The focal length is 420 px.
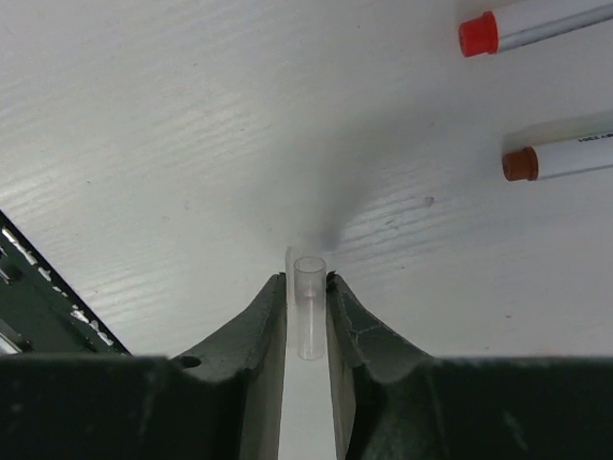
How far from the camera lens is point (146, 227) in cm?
15.7

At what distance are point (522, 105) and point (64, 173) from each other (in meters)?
0.151

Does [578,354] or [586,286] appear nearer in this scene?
[586,286]

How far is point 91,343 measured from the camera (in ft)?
0.648

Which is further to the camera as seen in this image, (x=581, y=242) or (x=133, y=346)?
(x=133, y=346)

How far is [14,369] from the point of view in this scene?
0.113 ft

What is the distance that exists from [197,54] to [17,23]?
51 mm

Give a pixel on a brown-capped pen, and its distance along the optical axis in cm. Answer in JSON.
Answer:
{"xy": [584, 153], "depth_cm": 12.2}

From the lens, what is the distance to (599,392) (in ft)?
0.107

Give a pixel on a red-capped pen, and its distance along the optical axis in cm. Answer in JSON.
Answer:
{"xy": [547, 17], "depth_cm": 10.2}

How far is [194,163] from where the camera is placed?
140 millimetres

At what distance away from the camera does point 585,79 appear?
4.61 inches

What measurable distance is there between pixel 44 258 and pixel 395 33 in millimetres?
156

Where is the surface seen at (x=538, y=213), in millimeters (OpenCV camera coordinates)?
(81, -6, 143)

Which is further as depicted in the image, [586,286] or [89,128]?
[586,286]

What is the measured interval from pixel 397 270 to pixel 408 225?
21 millimetres

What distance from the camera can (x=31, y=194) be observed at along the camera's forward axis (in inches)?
5.94

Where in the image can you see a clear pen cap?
[311, 306]

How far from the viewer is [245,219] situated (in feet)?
0.499

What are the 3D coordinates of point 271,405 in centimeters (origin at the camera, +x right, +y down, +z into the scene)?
(-0.8, 4.0, 9.5)
